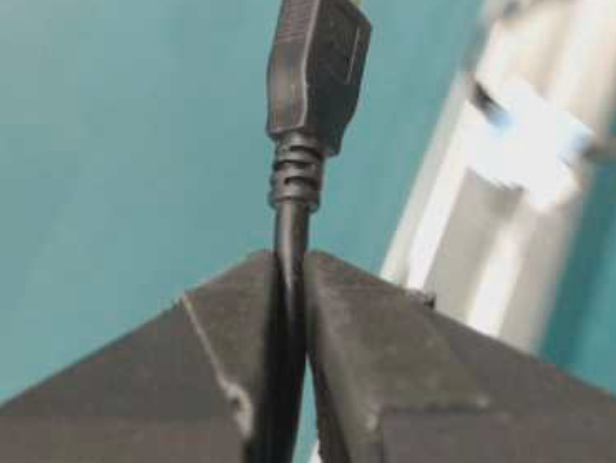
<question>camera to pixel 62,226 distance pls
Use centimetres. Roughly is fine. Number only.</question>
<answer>23</answer>
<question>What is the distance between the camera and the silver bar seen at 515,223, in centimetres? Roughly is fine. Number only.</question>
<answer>23</answer>
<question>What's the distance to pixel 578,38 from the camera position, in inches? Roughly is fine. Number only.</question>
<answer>10</answer>
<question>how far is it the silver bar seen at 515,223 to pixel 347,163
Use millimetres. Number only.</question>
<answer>44</answer>
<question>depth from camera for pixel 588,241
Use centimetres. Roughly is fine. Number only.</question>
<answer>26</answer>
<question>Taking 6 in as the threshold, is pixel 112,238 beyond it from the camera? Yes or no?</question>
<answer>yes</answer>
